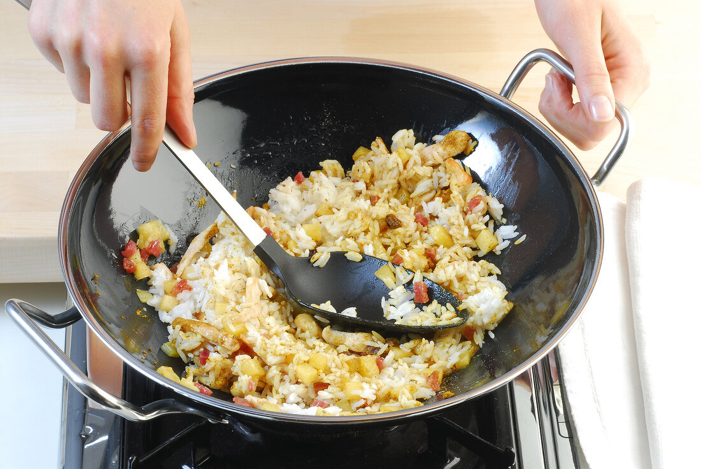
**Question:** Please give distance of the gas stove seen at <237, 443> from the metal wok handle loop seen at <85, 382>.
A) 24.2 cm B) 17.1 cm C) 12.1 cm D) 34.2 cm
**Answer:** C)

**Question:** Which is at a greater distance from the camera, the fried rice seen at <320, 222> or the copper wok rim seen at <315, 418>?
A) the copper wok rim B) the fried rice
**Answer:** B)

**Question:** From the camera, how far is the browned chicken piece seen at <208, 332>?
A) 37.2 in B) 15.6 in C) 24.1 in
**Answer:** C)

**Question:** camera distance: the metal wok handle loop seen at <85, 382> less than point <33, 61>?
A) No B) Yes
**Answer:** B)

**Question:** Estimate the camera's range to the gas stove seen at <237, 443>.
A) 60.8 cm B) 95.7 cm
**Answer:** A)

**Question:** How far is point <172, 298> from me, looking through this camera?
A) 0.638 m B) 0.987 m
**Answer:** A)

